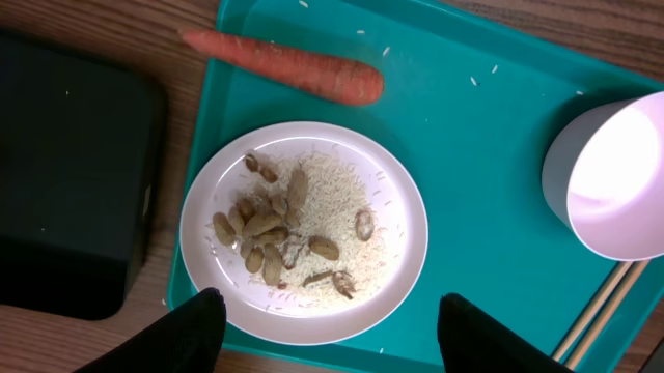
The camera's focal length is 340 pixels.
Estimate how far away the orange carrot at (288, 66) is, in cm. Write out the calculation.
True size ≈ 12.7 cm
Opposite edges: (184, 40), (382, 90)
Apparent size = √((382 − 184)² + (90 − 40)²) = 204 px
Depth = focal length × true size ÷ apparent size = 340 × 12.7 ÷ 204 = 21.2 cm
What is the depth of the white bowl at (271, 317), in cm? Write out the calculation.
True size ≈ 18.6 cm
Opposite edges: (223, 148), (386, 316)
Apparent size = √((386 − 223)² + (316 − 148)²) = 234 px
Depth = focal length × true size ÷ apparent size = 340 × 18.6 ÷ 234 = 27.0 cm
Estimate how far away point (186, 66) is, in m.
0.23
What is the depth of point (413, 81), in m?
0.24
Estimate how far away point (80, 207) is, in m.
0.26
